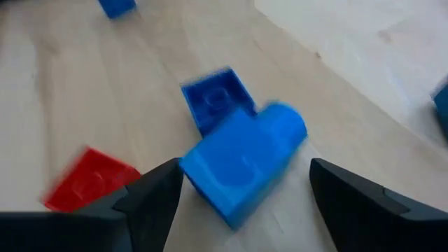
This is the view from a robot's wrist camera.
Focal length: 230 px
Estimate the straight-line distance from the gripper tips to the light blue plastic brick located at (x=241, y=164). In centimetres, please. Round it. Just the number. 2
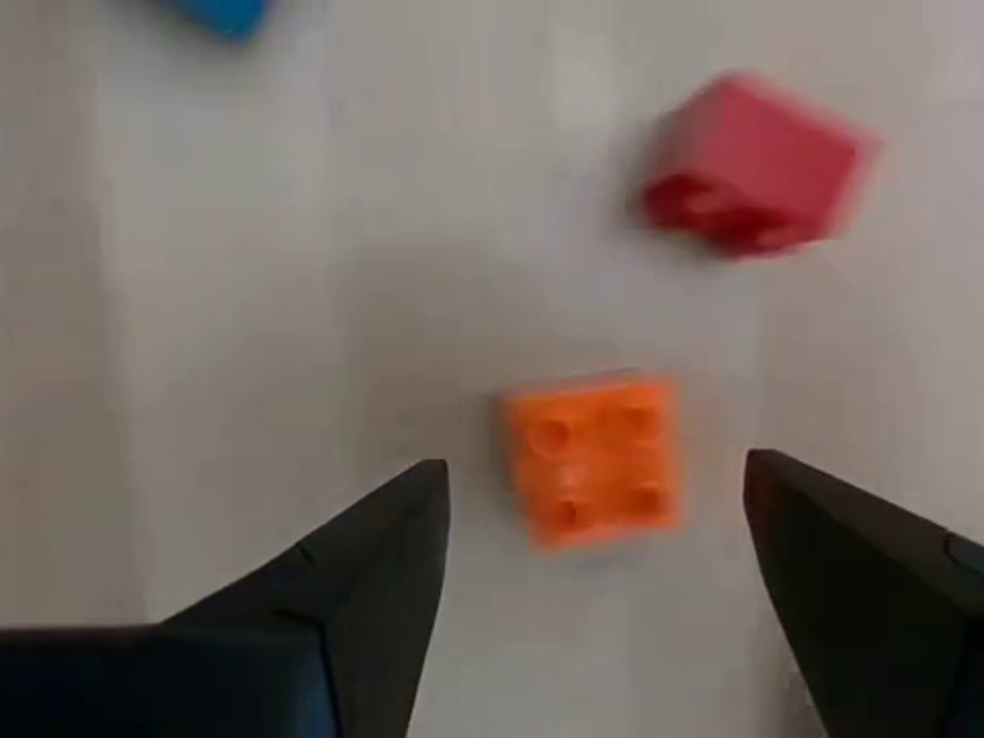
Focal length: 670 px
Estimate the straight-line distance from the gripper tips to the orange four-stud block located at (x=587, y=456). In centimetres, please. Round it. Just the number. 2
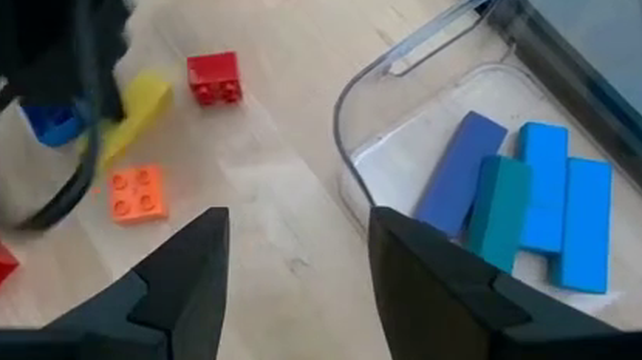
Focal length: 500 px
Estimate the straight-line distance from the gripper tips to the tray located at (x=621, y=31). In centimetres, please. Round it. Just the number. 32
